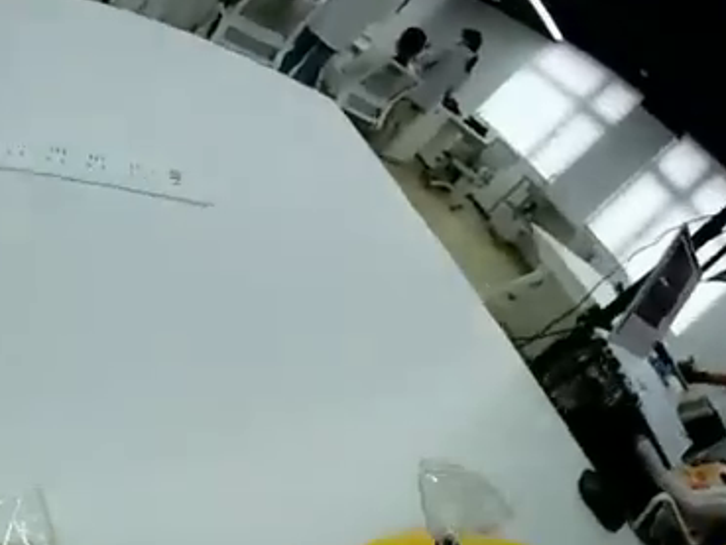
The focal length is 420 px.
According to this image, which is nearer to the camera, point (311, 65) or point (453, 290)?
point (453, 290)

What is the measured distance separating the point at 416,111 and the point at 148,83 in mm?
3233

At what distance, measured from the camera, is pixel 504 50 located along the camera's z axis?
5.103 m

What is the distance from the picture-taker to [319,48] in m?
2.664

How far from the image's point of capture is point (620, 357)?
589 millimetres

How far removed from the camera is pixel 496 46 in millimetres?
5179

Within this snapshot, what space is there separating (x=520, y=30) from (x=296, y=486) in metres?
6.400

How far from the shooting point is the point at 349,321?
0.396 meters

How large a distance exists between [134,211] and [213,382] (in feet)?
0.552

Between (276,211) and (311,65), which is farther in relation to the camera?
(311,65)

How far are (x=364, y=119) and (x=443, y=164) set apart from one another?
174.4 centimetres

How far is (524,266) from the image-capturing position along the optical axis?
4.474 metres

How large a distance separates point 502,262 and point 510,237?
24.03 inches

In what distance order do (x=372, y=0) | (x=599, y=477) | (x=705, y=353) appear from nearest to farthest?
(x=599, y=477) < (x=372, y=0) < (x=705, y=353)

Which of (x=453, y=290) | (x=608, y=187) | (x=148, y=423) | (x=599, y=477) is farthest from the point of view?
(x=608, y=187)

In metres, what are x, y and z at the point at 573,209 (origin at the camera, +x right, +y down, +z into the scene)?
(2.370, -0.793, 4.329)

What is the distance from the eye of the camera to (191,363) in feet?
0.830

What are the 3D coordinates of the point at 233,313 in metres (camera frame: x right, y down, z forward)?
(-0.101, 0.029, 0.309)

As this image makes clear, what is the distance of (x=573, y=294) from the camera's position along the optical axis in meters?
1.784

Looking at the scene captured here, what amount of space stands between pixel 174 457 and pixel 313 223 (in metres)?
0.338

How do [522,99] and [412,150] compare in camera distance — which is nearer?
[412,150]

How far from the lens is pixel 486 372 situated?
1.629 feet

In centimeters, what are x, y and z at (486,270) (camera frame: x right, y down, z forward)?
(109.3, -2.9, 359.0)
